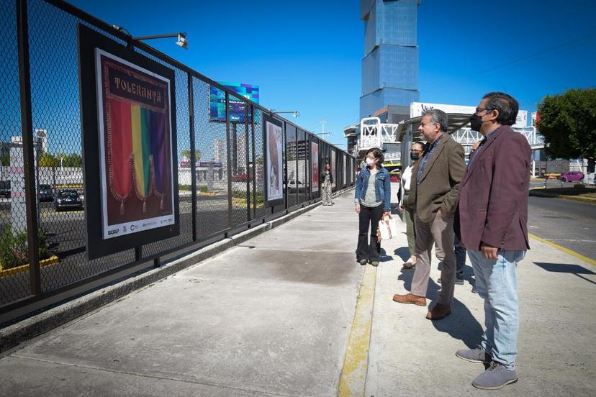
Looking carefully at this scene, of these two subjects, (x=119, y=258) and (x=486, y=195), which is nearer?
(x=486, y=195)

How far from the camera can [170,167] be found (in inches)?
194

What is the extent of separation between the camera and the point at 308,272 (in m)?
5.20

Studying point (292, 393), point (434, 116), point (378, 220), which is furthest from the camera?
point (378, 220)

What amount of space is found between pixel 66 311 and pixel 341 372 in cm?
252

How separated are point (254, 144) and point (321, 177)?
28.7ft

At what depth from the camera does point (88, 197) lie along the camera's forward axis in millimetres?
3533

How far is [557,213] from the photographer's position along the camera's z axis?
13.8 metres

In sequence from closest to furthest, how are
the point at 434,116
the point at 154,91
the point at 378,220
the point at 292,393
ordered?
the point at 292,393
the point at 434,116
the point at 154,91
the point at 378,220

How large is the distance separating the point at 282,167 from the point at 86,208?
7.02 m

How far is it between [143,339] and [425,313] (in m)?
2.61

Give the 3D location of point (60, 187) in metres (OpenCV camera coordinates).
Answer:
(-2.31, -0.11, 3.57)

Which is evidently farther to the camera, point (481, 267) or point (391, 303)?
point (391, 303)

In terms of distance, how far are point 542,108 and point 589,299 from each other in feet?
81.4

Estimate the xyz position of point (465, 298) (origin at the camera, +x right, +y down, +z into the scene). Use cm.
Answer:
(188, 113, 414)

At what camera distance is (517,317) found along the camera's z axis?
2369 mm

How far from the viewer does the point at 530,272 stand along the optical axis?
514cm

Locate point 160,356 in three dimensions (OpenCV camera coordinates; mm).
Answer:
(-1034, 1185, 2762)

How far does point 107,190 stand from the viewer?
3.78 meters

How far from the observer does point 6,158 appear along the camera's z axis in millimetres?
3166

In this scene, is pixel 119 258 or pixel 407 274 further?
pixel 119 258

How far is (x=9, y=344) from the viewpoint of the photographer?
2818 mm

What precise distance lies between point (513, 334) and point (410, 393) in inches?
30.8
